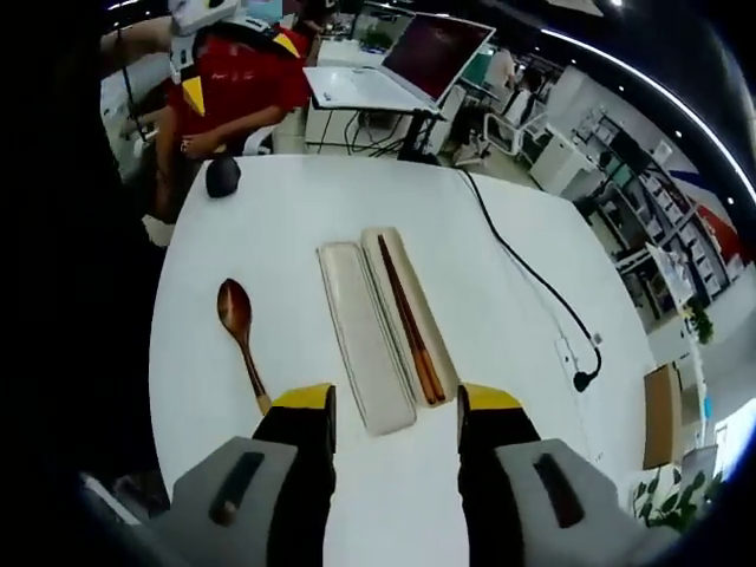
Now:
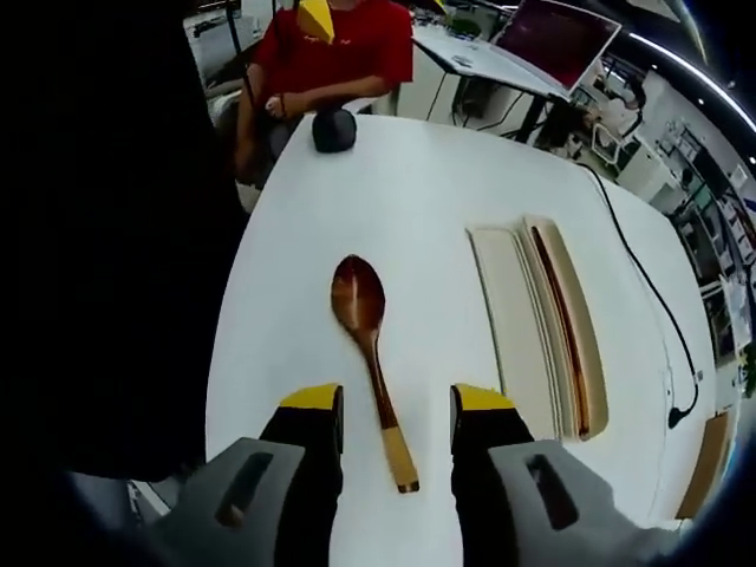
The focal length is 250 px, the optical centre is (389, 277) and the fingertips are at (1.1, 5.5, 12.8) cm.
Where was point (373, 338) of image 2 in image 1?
[245, 335]
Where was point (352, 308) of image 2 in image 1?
[229, 317]
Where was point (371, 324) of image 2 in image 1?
[242, 326]
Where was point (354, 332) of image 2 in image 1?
[233, 332]
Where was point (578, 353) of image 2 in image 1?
[421, 337]
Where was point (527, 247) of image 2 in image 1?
[370, 256]
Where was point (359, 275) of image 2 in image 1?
[233, 293]
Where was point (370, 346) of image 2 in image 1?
[242, 340]
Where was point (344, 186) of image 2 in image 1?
[227, 225]
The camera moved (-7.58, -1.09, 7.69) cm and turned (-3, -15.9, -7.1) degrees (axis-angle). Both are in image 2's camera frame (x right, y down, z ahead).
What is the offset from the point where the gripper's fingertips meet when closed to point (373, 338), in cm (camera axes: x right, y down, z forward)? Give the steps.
Match in image 1: (245, 335)
Lens distortion: too large to triangulate
Estimated depth ≈ 17.7 cm
Right of the camera = (x - centre x) × depth / focal length = (373 - 389) × 17.7 / 250 = -1.1 cm
Down from the camera = (y - centre y) × depth / focal length = (338 - 277) × 17.7 / 250 = 4.3 cm
From the fingertips = (right, down, depth) - fingertips = (-1.1, 4.3, 17.7) - (1.1, 5.5, 12.8) = (-2.2, -1.2, 4.9) cm
Is that point where the fingertips would close? no
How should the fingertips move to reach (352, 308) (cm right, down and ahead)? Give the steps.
Match in image 1: (229, 317)
Lens distortion: too large to triangulate
Estimated depth ≈ 17.8 cm
Right of the camera = (x - centre x) × depth / focal length = (352 - 389) × 17.8 / 250 = -2.6 cm
Down from the camera = (y - centre y) × depth / focal length = (308 - 277) × 17.8 / 250 = 2.2 cm
From the fingertips = (right, down, depth) - fingertips = (-2.6, 2.2, 17.8) - (1.1, 5.5, 12.8) = (-3.7, -3.3, 5.0) cm
Is that point where the fingertips would close? no
